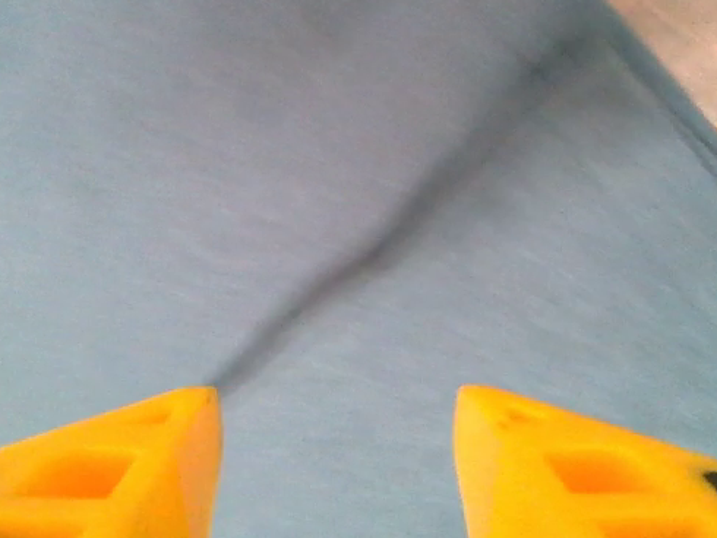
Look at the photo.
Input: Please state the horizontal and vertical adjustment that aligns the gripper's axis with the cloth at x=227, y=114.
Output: Left 3.0 cm / up 2.5 cm
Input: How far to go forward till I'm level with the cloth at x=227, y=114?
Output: 8.0 cm
